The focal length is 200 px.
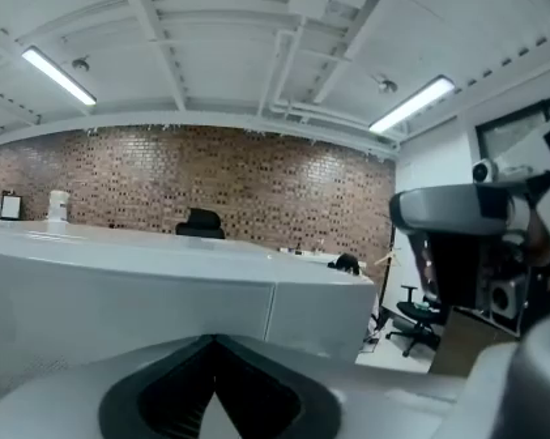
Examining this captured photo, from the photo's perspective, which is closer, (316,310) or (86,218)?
(316,310)

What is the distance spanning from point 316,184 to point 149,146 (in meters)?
2.473

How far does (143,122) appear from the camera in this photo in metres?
2.389

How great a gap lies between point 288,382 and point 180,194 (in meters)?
2.764

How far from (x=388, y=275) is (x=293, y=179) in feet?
6.342

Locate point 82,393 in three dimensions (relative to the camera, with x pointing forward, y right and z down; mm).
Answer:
(30, -60, 59)

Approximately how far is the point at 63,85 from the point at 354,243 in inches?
170.80

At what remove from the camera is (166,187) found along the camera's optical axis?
244.0 cm

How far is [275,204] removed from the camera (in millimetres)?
2778

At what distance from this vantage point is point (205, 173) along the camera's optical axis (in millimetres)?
2582

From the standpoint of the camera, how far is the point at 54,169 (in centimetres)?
197.4

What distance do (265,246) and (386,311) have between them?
162.8 cm

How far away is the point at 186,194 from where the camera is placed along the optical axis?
2.498m

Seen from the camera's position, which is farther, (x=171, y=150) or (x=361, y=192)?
(x=361, y=192)

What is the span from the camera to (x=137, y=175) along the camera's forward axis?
2.351 m

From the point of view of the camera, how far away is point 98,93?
6.425 feet

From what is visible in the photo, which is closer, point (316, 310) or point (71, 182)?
point (316, 310)

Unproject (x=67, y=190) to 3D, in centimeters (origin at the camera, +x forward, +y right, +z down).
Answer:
(203.2, -318.4, -59.9)

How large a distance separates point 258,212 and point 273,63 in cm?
175.1

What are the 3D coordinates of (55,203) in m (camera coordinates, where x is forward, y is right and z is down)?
(1.712, -3.021, -0.353)

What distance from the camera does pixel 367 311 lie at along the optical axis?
0.143 m
